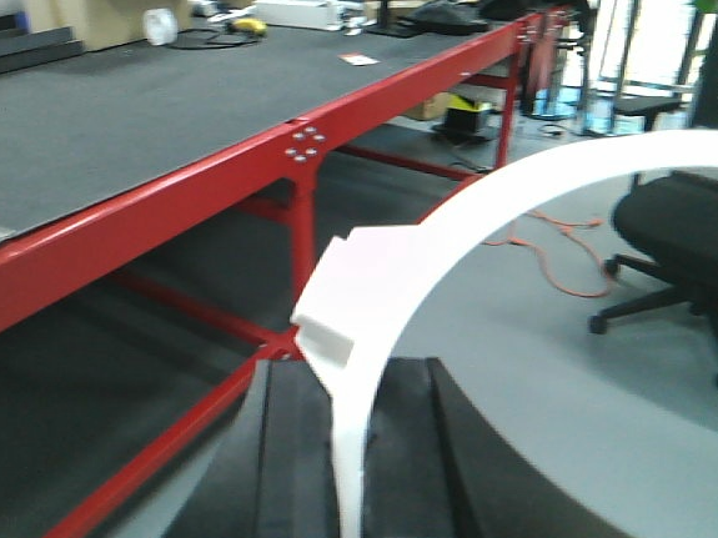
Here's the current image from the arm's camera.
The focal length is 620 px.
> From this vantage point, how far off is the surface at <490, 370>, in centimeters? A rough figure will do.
195 centimeters
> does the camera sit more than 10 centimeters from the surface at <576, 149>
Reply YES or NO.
YES
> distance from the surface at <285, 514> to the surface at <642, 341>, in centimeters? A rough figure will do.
222 centimeters
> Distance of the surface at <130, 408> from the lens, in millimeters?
1776 millimeters
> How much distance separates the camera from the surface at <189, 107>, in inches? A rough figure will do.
54 inches
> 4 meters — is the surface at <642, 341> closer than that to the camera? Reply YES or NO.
YES
